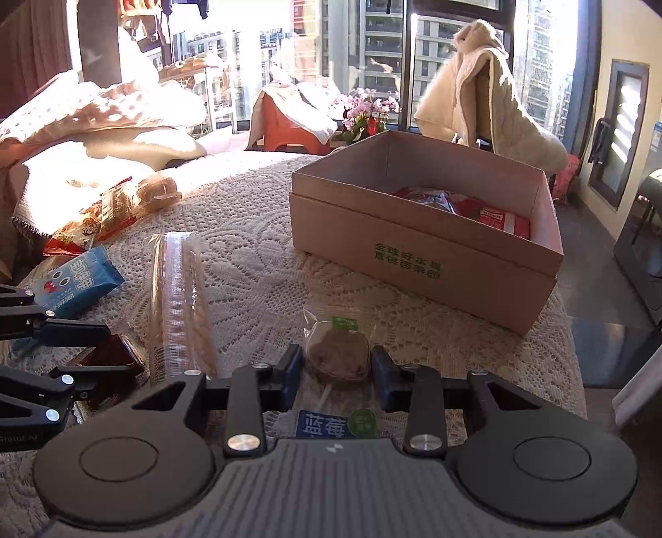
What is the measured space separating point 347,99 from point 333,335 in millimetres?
1931

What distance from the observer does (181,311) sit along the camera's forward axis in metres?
0.165

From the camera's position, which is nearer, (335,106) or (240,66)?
(335,106)

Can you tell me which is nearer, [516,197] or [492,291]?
[492,291]

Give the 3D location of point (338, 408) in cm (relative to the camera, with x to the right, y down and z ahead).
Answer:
(0.2, 5.9, 13.2)

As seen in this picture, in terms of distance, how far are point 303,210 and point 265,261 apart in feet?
0.175

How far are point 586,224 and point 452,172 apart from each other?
1.849 meters

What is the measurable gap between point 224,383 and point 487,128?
156.4 centimetres

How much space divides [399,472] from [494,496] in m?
0.019

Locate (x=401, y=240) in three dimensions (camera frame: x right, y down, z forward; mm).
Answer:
(44, -26, 198)

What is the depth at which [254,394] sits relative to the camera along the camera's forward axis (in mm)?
76

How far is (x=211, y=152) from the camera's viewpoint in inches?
19.24

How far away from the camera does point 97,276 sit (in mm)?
210

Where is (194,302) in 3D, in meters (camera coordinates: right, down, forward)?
(-0.091, 0.015, 0.186)

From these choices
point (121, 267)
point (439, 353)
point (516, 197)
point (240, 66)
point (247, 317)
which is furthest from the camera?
point (240, 66)

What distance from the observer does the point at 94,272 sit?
0.215 meters

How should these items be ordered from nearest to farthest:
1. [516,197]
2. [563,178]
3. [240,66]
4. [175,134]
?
1. [516,197]
2. [175,134]
3. [563,178]
4. [240,66]

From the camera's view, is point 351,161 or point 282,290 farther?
point 351,161

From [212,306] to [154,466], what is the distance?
0.175 meters

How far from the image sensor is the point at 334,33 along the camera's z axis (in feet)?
6.091

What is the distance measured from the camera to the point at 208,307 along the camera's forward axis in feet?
0.680

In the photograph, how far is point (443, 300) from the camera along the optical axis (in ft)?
0.674

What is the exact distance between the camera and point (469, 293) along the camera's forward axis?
19.1 cm
